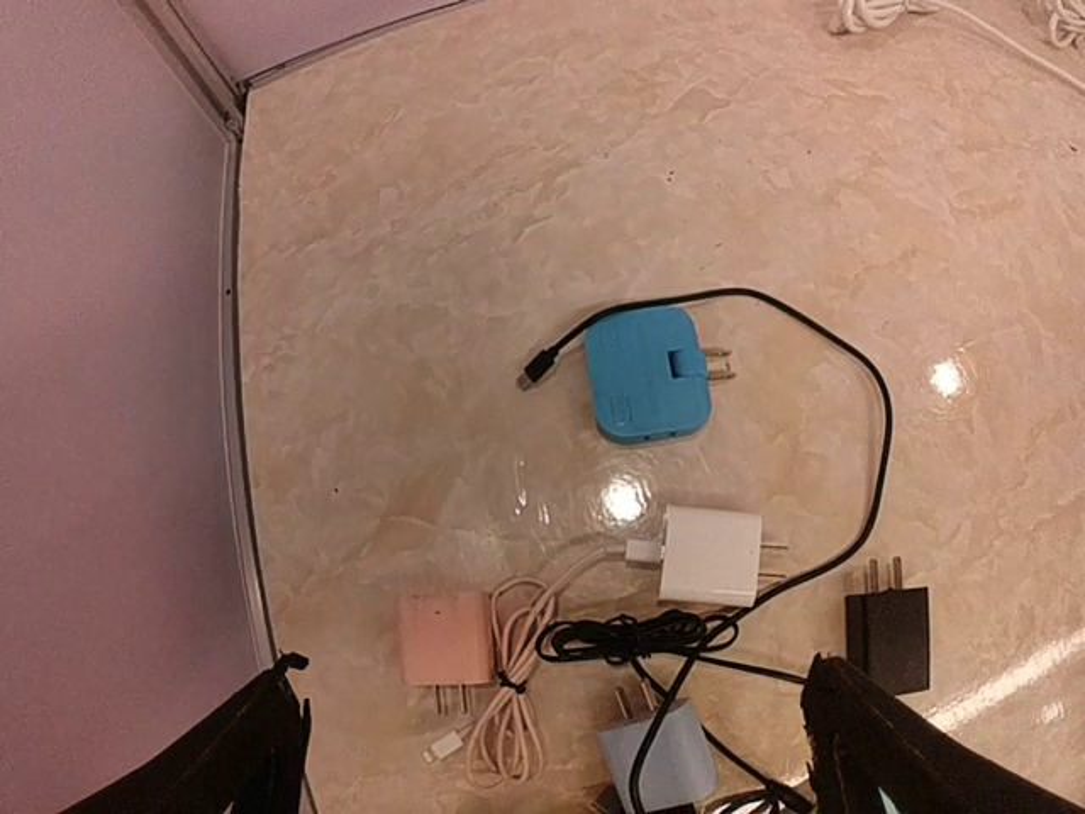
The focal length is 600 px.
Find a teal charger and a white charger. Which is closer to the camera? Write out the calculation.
Teal charger: pixel (650, 372), depth ≈ 28.6 cm
White charger: pixel (709, 550), depth ≈ 24.5 cm
Depths: 24.5 < 28.6
Closer to the camera: white charger
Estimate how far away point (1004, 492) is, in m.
0.252
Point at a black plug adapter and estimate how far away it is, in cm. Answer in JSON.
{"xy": [887, 623], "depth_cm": 22.5}
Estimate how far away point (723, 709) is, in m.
0.245
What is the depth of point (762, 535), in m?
0.269
